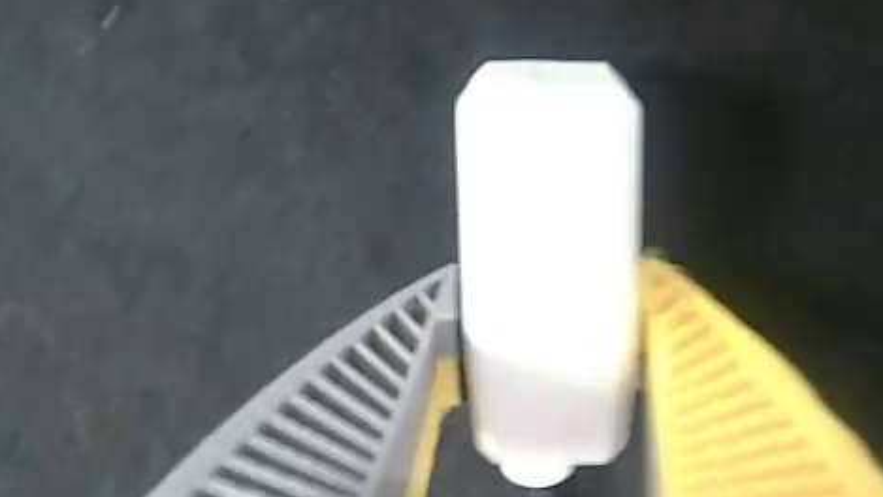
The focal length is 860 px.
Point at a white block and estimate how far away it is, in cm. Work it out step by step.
Location: (546, 128)
Edge pixels: (462, 273), (637, 273)
Size in the image = 637 - 462 = 175 px
Real size: about 2.2 cm
Distance = focal length * real size / size in the image = 860 * 2.2 / 175 = 10.8 cm
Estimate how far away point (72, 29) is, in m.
0.15
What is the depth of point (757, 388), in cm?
9.7
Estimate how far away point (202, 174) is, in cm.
14.7
